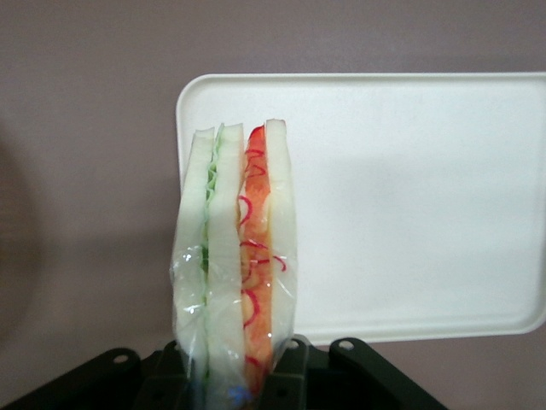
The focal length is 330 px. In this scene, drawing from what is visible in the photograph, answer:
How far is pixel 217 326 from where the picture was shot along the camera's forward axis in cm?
10.8

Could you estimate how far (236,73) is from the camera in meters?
0.313

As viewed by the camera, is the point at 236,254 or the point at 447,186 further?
the point at 447,186

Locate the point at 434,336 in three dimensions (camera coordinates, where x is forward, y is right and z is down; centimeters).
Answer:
(36.0, 17.4, 14.0)

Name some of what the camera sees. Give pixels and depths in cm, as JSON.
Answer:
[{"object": "sandwich", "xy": [235, 266], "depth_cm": 11.5}, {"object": "brown tabletop", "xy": [86, 171], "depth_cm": 31.8}, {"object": "tray", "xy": [409, 196], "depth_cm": 33.6}]

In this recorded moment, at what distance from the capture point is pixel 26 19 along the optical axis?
297mm

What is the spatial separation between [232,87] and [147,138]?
0.095m

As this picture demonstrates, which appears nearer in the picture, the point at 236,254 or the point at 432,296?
the point at 236,254

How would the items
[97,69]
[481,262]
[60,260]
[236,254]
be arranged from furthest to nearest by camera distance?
1. [481,262]
2. [60,260]
3. [97,69]
4. [236,254]

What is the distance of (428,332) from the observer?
359 millimetres

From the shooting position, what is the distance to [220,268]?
0.376 ft

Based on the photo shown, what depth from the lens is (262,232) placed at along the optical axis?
0.120m

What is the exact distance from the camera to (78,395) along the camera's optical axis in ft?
0.303

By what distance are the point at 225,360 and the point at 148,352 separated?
0.954ft

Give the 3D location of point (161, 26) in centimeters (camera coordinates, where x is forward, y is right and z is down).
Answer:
(30.4, -10.5, -16.9)

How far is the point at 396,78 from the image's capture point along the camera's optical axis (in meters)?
0.318

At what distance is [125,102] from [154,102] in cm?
2.7

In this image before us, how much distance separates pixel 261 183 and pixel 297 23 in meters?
0.244
